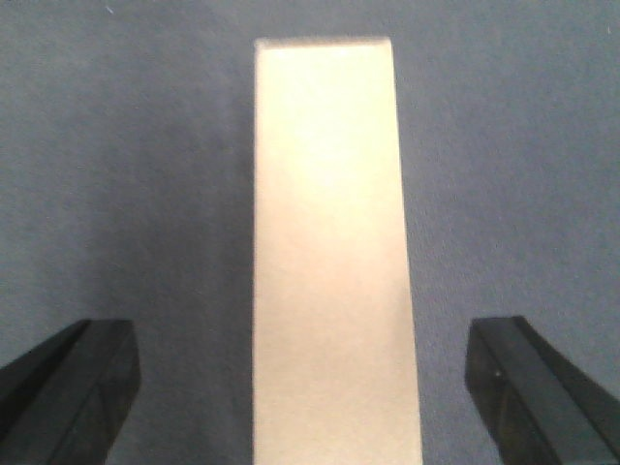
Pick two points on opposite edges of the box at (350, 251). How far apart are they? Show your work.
Actual size ≈ 5.0 cm
Edges: (254, 251), (406, 251)
Apparent size = 406 - 254 = 152 px
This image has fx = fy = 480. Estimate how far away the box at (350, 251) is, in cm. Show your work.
Depth = focal length * actual size / apparent size = 480 * 5.0 / 152 = 15.8 cm
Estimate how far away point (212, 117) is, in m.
0.298
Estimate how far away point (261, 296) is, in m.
0.148
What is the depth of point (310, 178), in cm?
16.8
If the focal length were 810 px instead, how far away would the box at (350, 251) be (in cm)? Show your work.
Depth = focal length * actual size / apparent size = 810 * 5.0 / 152 = 26.6 cm
